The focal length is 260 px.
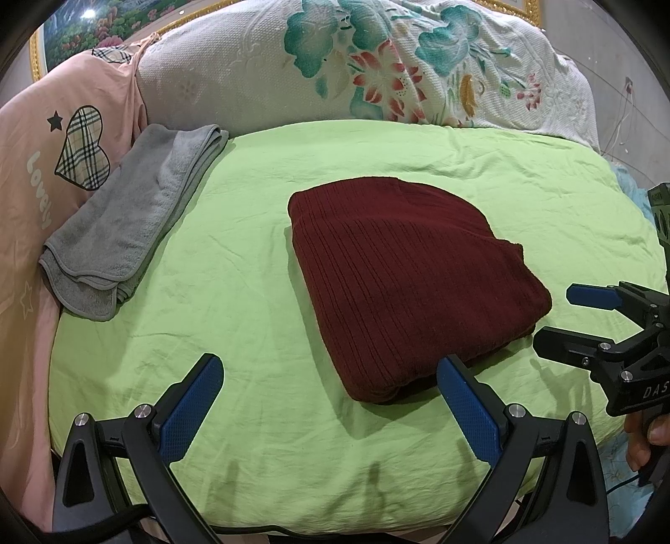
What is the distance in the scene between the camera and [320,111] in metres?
0.527

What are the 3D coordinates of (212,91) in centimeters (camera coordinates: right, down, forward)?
(-28.6, -46.7, 45.0)

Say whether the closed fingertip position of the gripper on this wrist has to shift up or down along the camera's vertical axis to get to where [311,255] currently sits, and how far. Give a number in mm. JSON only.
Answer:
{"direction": "up", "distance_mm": 61}

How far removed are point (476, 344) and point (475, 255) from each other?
0.306 ft

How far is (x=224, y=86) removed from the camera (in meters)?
0.446

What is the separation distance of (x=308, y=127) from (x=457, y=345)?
553mm

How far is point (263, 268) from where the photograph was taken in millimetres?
315

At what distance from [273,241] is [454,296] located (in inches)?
9.49

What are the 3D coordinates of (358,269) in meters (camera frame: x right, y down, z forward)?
(0.023, -0.012, 0.215)

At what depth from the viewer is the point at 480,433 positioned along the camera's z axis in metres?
0.066

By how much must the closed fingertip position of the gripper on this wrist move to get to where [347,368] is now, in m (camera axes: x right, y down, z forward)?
(0.012, 0.027, 0.049)

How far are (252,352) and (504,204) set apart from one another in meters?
0.453

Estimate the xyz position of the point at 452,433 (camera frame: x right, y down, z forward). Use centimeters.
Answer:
(10.5, 13.0, 17.8)

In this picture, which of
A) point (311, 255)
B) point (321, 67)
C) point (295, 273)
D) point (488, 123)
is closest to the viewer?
point (311, 255)

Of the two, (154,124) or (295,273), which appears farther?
(154,124)

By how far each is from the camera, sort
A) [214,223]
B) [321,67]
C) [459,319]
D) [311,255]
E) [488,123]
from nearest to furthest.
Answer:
[459,319]
[311,255]
[214,223]
[321,67]
[488,123]

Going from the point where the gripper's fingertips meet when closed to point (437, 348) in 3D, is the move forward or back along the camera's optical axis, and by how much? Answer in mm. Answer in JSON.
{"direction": "forward", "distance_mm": 43}

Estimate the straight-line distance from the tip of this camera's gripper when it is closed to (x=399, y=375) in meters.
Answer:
0.061

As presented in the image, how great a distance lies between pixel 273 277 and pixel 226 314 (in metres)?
0.071

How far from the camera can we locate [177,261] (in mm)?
340

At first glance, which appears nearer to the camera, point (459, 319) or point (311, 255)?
point (459, 319)

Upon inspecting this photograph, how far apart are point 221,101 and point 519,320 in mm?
710

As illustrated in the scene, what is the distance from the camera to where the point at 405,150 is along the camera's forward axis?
0.463 meters

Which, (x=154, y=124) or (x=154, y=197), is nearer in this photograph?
(x=154, y=197)

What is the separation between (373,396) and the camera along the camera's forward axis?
0.174 meters

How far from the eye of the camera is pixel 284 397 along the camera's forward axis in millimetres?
213

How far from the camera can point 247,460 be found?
0.177 meters
